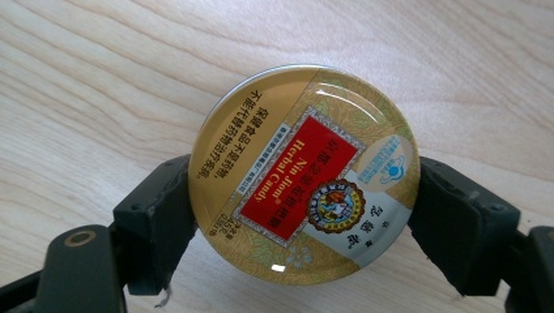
Prompt: How wide is the round gold candy tin from the gripper's point of view?
A. 35 mm B. 66 mm
Response: B

Prompt: camera to the round gold candy tin distance pls
A. 37 mm B. 79 mm
Response: B

